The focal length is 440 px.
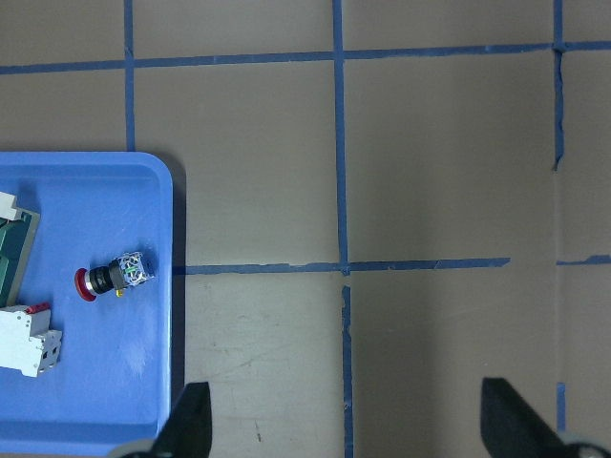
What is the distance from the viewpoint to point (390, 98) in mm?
503

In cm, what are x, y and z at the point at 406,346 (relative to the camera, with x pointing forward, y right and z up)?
(50.5, 11.0, -13.6)

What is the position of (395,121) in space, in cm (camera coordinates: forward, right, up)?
(50.3, 9.8, 12.2)

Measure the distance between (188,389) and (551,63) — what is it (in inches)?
20.94

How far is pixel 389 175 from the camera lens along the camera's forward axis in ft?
1.653

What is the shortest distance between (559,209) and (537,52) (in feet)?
0.588

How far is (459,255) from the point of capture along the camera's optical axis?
0.503 metres

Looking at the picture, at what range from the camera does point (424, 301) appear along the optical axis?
505mm

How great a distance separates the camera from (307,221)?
1.661ft

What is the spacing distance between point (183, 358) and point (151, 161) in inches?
8.92

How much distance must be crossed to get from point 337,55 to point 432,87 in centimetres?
11.4

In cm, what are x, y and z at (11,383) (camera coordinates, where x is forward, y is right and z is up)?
(51.2, -34.8, -18.1)

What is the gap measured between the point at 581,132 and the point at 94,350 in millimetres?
611

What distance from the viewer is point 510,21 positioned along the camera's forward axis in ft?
1.635

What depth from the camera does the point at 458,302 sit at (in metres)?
0.504

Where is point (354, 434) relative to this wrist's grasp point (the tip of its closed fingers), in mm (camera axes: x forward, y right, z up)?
(348, 40, -179)

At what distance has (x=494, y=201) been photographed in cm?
50.2

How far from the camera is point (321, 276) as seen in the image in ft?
1.663

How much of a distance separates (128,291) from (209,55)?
0.287 metres

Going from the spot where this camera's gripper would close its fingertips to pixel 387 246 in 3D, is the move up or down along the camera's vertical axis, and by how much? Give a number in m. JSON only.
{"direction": "up", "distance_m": 0.037}

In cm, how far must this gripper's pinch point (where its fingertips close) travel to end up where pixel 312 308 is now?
34.9

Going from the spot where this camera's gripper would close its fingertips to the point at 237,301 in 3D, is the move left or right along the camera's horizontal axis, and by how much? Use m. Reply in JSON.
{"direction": "left", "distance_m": 0.095}
